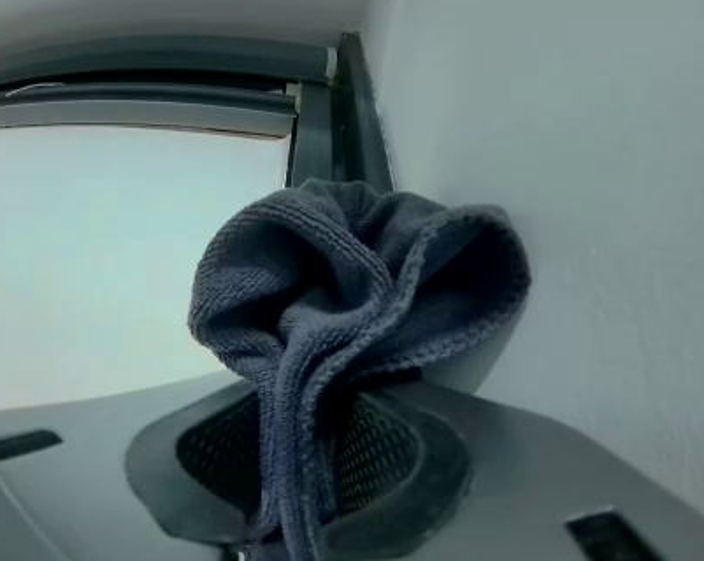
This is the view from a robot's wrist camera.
1. Which one is closer up, point (322, 347) or point (146, 202)? Answer in a sentence.
That would be point (322, 347).
2. Could you check if point (322, 99) is closer to the camera than 15 cm? Reply YES or NO.
NO
3. Determine the distance from point (322, 99) to point (311, 35). Tell me briefly.
Somewhere around 15.0 cm.
4. What's the range from the camera to point (127, 181)? Answer in a sentence.
The depth is 24.9 cm.
5. Which one is more in the foreground, point (183, 191) or point (404, 349)? Answer in a sentence.
Point (404, 349) is the nearer one.
6. What is the depth value of point (311, 35)? Tell me briefly.
Roughly 26.4 cm.
